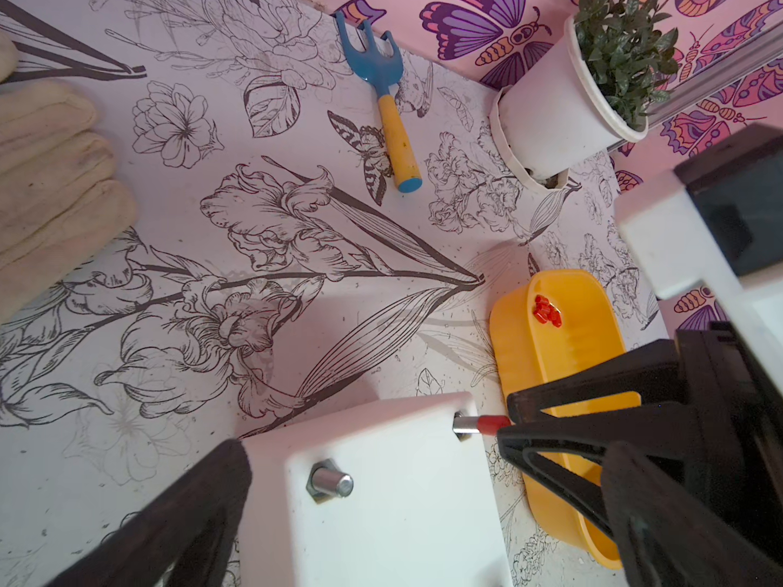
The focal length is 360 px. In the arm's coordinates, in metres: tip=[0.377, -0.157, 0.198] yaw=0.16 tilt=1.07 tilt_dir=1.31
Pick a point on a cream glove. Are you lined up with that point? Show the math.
Cream glove: pixel (10, 163)
Where the gripper would land if lowered vertically: (316, 457)
Gap right in the image ≈ -0.153 m
Gap up in the image ≈ 0.133 m
Image right, in the arm's axes = (cos(yaw), sin(yaw)) = (cos(0.16), sin(0.16)) = (0.987, 0.159)
Image up, in the arm's axes = (-sin(yaw), cos(yaw)) = (-0.159, 0.987)
Move = gap right × image right + gap up × image up = -0.153 × (0.987, 0.159) + 0.133 × (-0.159, 0.987) = (-0.172, 0.107) m
New position = tip + move = (0.377, -0.157) + (-0.172, 0.107) = (0.205, -0.050) m
Length of the move = √((-0.172)² + 0.107²) = 0.203 m
Lined up (within 0.02 m)? 0.203 ≥ 0.02, so no
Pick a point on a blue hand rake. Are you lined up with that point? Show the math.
Blue hand rake: pixel (380, 95)
Where the gripper would land if lowered vertically: (316, 457)
Gap right in the image ≈ 0.064 m
Gap up in the image ≈ 0.323 m
Image right, in the arm's axes = (cos(yaw), sin(yaw)) = (cos(0.16), sin(0.16)) = (0.987, 0.159)
Image up, in the arm's axes = (-sin(yaw), cos(yaw)) = (-0.159, 0.987)
Move = gap right × image right + gap up × image up = 0.064 × (0.987, 0.159) + 0.323 × (-0.159, 0.987) = (0.012, 0.329) m
New position = tip + move = (0.377, -0.157) + (0.012, 0.329) = (0.389, 0.172) m
Length of the move = √(0.012² + 0.329²) = 0.329 m
Lined up (within 0.02 m)? 0.329 ≥ 0.02, so no
